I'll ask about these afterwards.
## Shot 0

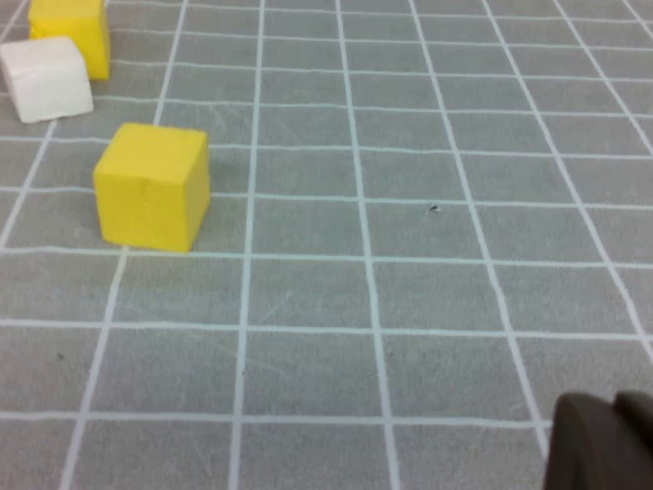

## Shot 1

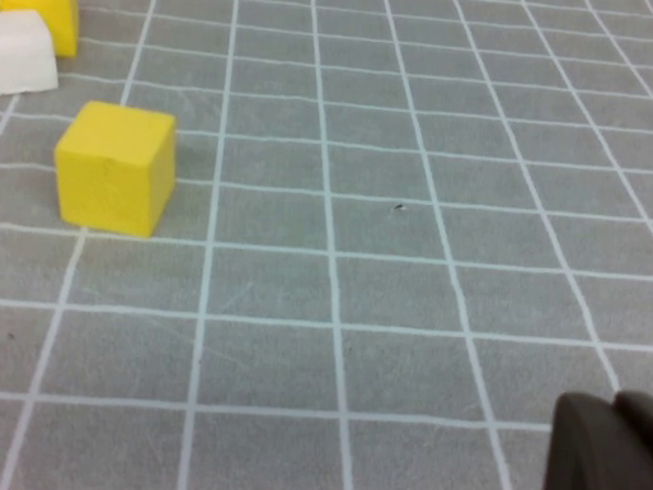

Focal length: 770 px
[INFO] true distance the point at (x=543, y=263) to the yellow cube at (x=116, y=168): 17.5 centimetres
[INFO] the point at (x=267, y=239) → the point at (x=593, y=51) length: 28.5 centimetres
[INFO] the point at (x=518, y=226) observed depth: 33.8 centimetres
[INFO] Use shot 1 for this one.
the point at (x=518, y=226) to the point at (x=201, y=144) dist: 14.6 centimetres
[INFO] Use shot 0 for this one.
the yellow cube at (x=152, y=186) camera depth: 28.4 centimetres
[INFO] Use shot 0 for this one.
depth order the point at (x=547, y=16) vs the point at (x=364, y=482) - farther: the point at (x=547, y=16)
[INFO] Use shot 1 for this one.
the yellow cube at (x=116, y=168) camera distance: 27.8 centimetres
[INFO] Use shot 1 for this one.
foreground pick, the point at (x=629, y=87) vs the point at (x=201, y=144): the point at (x=201, y=144)
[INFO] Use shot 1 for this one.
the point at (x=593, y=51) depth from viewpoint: 48.6 centimetres
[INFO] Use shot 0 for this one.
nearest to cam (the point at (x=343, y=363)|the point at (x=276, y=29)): the point at (x=343, y=363)
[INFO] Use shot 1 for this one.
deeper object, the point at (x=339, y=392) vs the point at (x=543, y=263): the point at (x=543, y=263)
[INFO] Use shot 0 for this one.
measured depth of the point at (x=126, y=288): 28.7 centimetres
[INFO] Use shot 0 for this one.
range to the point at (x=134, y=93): 39.6 centimetres
